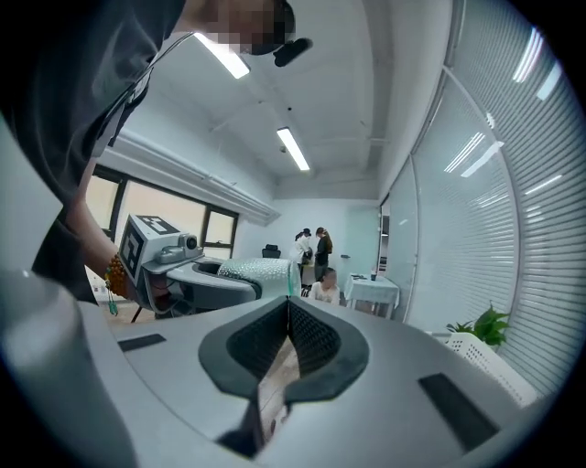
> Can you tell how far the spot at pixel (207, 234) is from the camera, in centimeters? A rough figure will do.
approximately 288 centimeters
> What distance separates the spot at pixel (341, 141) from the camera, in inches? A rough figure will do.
approximately 105 inches
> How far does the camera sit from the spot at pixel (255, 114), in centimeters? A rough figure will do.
approximately 212 centimeters
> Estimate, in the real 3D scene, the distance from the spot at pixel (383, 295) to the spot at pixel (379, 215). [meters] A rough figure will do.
approximately 2.35 meters
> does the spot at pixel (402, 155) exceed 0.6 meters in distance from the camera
yes
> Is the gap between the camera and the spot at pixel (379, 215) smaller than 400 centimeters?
yes
